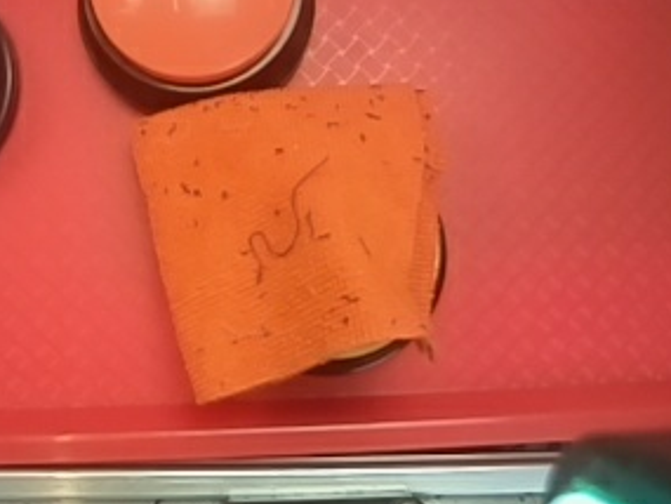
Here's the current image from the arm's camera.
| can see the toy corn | NO |
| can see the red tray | YES |
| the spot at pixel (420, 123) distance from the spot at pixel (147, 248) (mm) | 110 |
